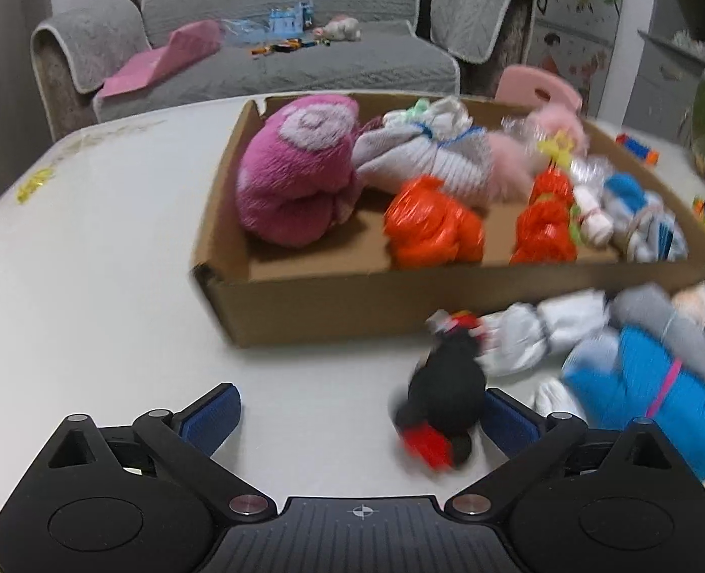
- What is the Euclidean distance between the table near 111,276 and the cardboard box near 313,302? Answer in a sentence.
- That's roughly 15.3 centimetres.
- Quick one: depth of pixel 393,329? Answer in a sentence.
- I'd say 16.9 centimetres.
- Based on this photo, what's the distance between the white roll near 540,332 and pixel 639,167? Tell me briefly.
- Around 21.4 centimetres, point to point.
